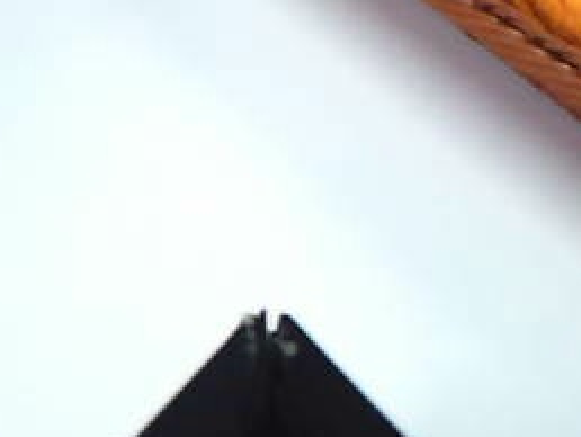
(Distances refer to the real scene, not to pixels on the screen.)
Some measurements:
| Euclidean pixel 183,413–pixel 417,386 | 226mm |
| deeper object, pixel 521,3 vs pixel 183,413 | pixel 521,3 |
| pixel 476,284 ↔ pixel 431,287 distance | 15mm |
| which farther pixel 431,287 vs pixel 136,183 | pixel 136,183 |
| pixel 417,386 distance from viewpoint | 321mm |
